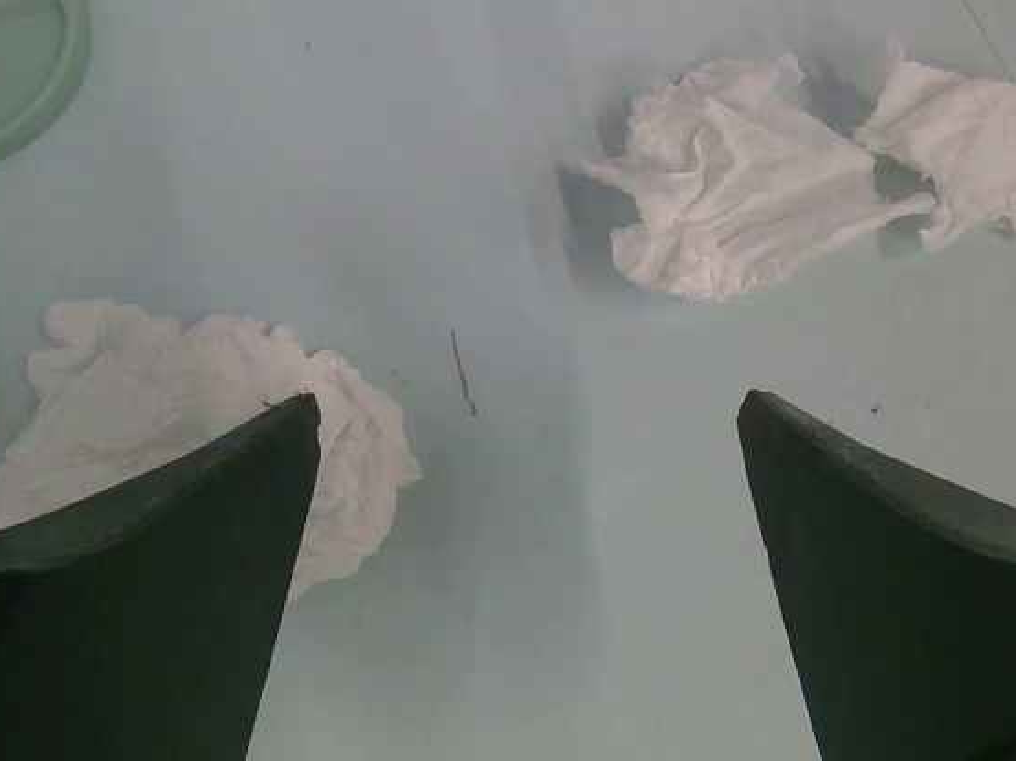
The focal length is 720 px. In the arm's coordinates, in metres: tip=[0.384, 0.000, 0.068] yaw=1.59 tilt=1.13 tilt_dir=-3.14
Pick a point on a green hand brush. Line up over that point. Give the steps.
Green hand brush: at (17, 10)
Spot straight below the gripper: (528, 436)
Gap right in the picture ≈ -0.155 m
Gap up in the picture ≈ 0.126 m
Picture right, in the arm's axes = (cos(yaw), sin(yaw)) = (cos(1.59), sin(1.59)) = (-0.019, 1.000)
Picture up, in the arm's axes = (-sin(yaw), cos(yaw)) = (-1.000, -0.019)
Move = gap right × picture right + gap up × picture up = -0.155 × (-0.019, 1.000) + 0.126 × (-1.000, -0.019) = (-0.123, -0.157) m
Target = tip + move = (0.384, 0.000) + (-0.123, -0.157) = (0.261, -0.157) m
Distance to move = √((-0.123)² + (-0.157)²) = 0.199 m
Lined up already (within 0.02 m)? 0.199 ≥ 0.02, so no
